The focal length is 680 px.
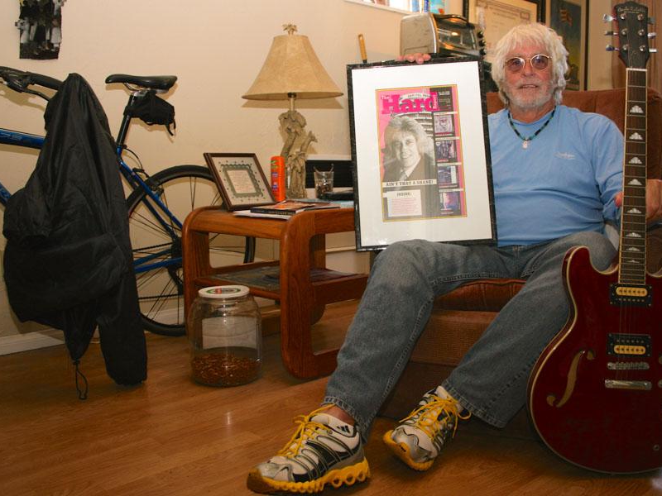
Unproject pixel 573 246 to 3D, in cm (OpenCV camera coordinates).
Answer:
(52, 0, 146)

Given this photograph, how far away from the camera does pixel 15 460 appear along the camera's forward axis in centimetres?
152

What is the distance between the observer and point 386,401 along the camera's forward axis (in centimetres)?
170

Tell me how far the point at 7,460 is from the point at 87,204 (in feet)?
2.22

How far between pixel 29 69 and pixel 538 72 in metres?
1.67

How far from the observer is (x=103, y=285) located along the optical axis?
5.95 ft

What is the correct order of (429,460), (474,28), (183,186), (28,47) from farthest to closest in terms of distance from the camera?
(474,28), (183,186), (28,47), (429,460)

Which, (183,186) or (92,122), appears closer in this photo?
(92,122)

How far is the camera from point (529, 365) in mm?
1414

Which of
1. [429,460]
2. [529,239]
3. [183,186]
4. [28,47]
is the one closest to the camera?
[429,460]

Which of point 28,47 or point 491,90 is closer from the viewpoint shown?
point 28,47

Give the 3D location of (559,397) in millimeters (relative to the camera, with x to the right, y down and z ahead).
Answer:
(452, 295, 1331)

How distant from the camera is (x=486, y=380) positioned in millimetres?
1432

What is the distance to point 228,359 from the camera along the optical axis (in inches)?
80.7

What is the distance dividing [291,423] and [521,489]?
24.0 inches

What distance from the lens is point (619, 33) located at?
1500mm

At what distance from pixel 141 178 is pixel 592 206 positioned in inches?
61.1

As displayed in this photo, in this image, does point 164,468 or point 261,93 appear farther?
point 261,93

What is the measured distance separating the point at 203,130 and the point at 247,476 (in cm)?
171

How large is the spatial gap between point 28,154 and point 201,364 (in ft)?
3.30

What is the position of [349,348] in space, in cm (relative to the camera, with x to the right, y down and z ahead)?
(4, 21, 142)

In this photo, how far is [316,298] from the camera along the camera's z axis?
6.80 ft

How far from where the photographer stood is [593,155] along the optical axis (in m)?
1.71
